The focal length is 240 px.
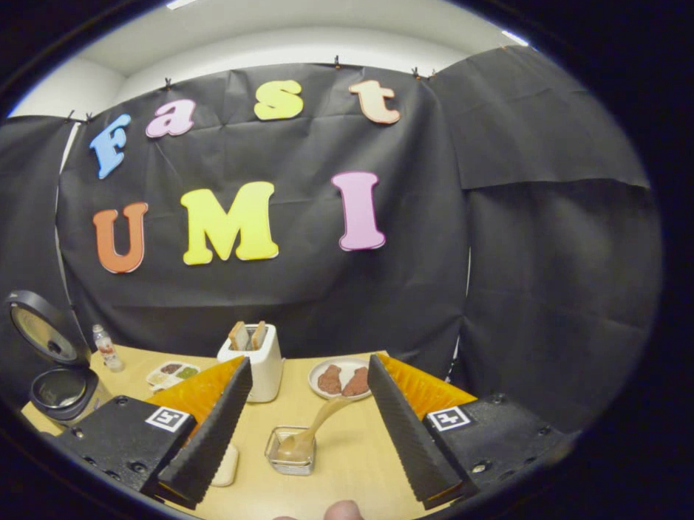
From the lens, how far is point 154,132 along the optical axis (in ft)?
1.906

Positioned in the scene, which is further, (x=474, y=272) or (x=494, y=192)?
(x=474, y=272)

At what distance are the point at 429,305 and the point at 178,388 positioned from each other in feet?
3.161

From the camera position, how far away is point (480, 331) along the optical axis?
2.719 feet

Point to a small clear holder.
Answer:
[291, 450]

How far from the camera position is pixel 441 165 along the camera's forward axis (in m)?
0.872

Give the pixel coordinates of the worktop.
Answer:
(351, 469)

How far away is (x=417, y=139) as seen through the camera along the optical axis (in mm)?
848

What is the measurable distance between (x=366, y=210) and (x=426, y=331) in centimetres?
61.4

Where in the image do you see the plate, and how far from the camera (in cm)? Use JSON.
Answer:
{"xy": [345, 375], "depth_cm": 58.1}

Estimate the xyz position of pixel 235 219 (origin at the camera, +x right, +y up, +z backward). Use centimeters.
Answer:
(-38.6, 16.7, -75.6)

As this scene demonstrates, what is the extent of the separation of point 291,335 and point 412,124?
3.577 feet

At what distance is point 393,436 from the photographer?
81mm

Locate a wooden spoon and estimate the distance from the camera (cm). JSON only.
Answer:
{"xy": [332, 407], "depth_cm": 29.9}

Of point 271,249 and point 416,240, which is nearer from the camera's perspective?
point 271,249

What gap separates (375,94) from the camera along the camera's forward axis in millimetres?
794

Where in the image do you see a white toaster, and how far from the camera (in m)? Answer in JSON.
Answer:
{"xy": [256, 358], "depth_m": 0.448}

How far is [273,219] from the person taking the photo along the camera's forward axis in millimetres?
789

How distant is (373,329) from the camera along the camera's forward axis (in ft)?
2.946

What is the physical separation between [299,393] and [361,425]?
0.647 feet

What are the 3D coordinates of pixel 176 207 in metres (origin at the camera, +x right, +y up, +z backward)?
(-0.612, 0.226, -0.682)
